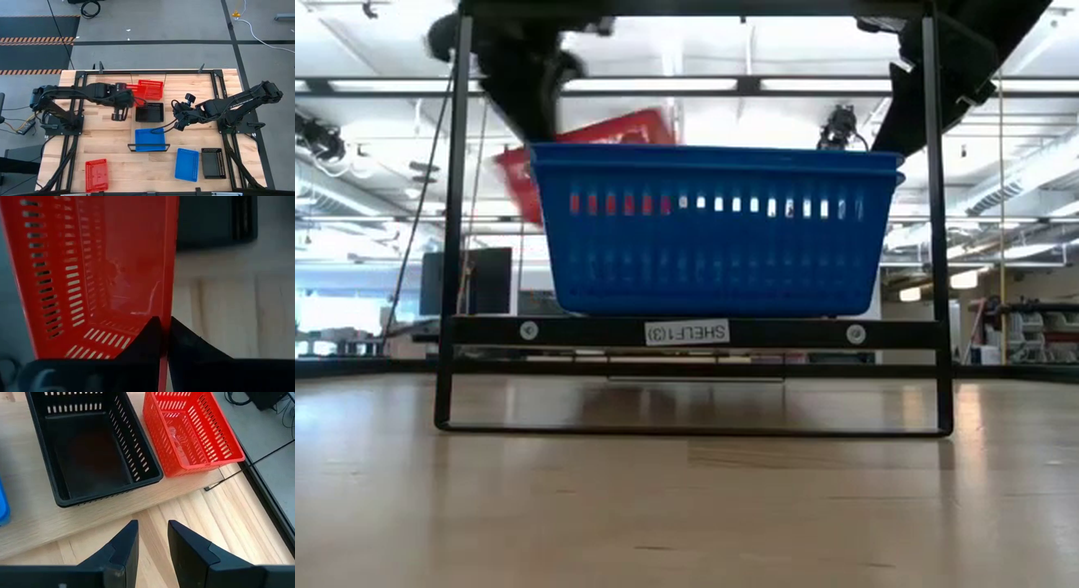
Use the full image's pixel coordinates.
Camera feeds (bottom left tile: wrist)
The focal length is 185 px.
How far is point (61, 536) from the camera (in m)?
0.21
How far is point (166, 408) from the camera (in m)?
0.32
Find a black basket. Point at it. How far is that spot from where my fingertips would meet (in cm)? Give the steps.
Where the fingertips would meet: at (156, 526), depth ≈ 10.9 cm
Black basket: at (88, 448), depth ≈ 25.4 cm
Ahead = object depth - fingertip depth = 25.4 - 10.9 = 14.5 cm
Right of the fingertips ≈ -7.9 cm
Down from the fingertips ≈ -8.2 cm
Distance = √(ahead² + right² + down²) = √(14.5² + (-7.9)² + (-8.2)²) = 18.4 cm
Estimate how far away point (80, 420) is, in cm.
26.3
